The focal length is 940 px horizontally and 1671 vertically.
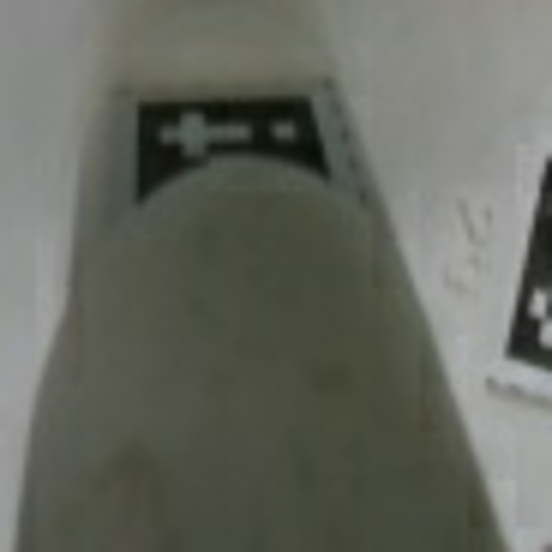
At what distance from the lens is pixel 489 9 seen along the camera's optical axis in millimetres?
145

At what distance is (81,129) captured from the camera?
138 mm

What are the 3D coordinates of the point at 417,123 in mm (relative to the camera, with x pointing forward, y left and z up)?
(147, -22, 13)

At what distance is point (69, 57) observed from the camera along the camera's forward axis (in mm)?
137

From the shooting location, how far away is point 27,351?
0.147m

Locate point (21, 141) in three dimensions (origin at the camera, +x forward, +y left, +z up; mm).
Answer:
(139, 38, 11)

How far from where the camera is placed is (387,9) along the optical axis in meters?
0.142

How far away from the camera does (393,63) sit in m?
0.144

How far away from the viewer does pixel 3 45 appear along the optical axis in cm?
13.5

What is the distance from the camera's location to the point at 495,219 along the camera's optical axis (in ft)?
0.502

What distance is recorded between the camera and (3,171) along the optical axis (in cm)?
14.0
